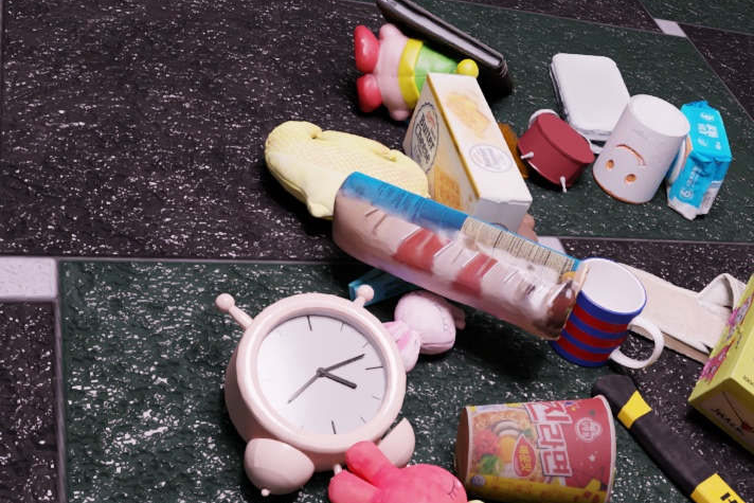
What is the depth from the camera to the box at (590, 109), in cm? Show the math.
Opposite edges: (565, 53), (597, 154)
Actual span parallel to the image plane ≈ 13.9 cm
Span in the image = √((597 - 565)² + (154 - 53)²) = 106 px
Focal length ≈ 970 px
Depth = focal length × actual span / span in the image = 970 × 13.9 / 106 = 127.2 cm
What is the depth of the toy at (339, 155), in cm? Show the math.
Opposite edges: (264, 153), (428, 197)
Actual span parallel to the image plane ≈ 16.9 cm
Span in the image = √((428 - 264)² + (197 - 153)²) = 170 px
Depth = focal length × actual span / span in the image = 970 × 16.9 / 170 = 96.4 cm
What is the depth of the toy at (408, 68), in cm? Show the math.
Opposite edges: (356, 68), (478, 68)
Actual span parallel to the image plane ≈ 13.7 cm
Span in the image = 478 - 356 = 122 px
Depth = focal length × actual span / span in the image = 970 × 13.7 / 122 = 108.9 cm
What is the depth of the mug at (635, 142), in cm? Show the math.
Opposite edges: (667, 101), (613, 197)
Actual span parallel to the image plane ≈ 13.2 cm
Span in the image = √((667 - 613)² + (197 - 101)²) = 110 px
Depth = focal length × actual span / span in the image = 970 × 13.2 / 110 = 116.4 cm
